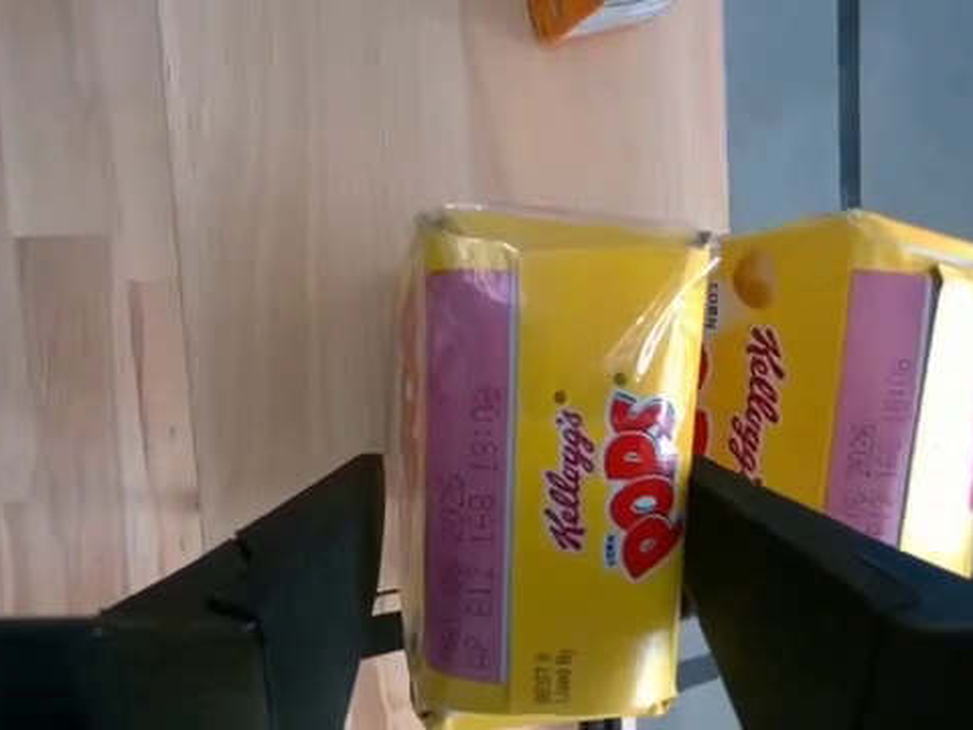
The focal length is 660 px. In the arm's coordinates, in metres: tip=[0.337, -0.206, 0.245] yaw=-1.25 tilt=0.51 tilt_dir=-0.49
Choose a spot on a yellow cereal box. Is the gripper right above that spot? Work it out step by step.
Yellow cereal box: at (554, 303)
Spot straight below the gripper: (533, 477)
Offset right in the picture ≈ -0.008 m (measured in the arm's xy plane; from this camera angle, the point appears right of the landing spot)
Offset up in the picture ≈ 0.027 m
Picture right, in the arm's axes = (cos(yaw), sin(yaw)) = (cos(-1.25), sin(-1.25)) = (0.315, -0.949)
Picture up, in the arm's axes = (-sin(yaw), cos(yaw)) = (0.949, 0.315)
Move = offset right × picture right + offset up × picture up = -0.008 × (0.315, -0.949) + 0.027 × (0.949, 0.315) = (0.023, 0.016) m
New position = tip + move = (0.337, -0.206) + (0.023, 0.016) = (0.360, -0.190) m
Length of the move = √(0.023² + 0.016²) = 0.028 m
Lined up (within 0.02 m)? 0.028 ≥ 0.02, so no
